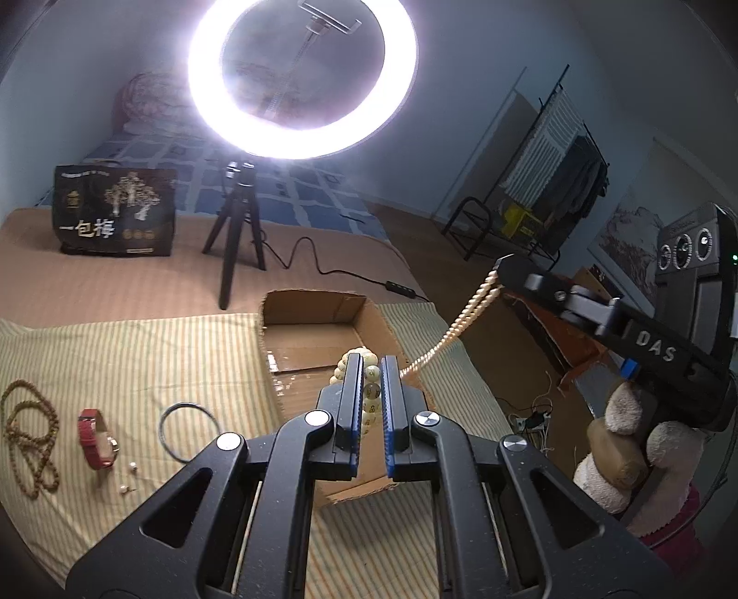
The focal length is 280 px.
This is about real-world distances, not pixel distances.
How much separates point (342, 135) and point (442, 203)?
203.3cm

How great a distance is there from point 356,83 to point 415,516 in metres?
0.498

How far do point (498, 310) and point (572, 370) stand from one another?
58.2 cm

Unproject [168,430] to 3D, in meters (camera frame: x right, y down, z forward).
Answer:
(-0.207, 0.144, 0.212)

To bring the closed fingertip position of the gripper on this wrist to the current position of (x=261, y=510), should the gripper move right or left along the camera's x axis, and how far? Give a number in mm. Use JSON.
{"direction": "left", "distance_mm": 22}

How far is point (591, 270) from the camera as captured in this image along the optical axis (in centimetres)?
149.6

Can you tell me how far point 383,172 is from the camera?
71.07 inches

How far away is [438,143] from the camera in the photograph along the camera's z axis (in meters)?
1.758

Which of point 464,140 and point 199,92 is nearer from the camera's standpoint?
point 199,92

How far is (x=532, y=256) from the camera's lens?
292.7 centimetres

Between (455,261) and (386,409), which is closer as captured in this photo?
(386,409)

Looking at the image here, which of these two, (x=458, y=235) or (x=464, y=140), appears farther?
(x=458, y=235)

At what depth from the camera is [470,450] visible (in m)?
0.064

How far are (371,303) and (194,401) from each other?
277mm

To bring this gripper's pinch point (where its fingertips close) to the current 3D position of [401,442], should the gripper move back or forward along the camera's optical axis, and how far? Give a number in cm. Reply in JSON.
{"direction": "back", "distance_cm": 5.9}

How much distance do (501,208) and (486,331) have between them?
1.299 meters

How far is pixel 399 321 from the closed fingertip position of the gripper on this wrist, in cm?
38.8

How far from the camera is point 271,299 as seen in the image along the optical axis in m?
0.348

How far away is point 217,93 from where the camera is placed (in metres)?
0.231

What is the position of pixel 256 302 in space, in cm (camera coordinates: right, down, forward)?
(-17.2, 1.9, 40.7)

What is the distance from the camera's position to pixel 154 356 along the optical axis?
258 mm

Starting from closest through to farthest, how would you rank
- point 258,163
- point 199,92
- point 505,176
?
point 199,92, point 258,163, point 505,176

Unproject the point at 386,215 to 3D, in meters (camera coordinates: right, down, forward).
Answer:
(0.114, -0.504, 1.859)

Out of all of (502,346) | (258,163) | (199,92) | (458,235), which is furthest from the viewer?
(458,235)

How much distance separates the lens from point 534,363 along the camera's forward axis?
1.290 metres

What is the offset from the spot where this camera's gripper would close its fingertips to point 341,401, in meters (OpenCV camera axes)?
(-0.009, 0.002, -0.041)

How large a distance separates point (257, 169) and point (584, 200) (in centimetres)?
244.2
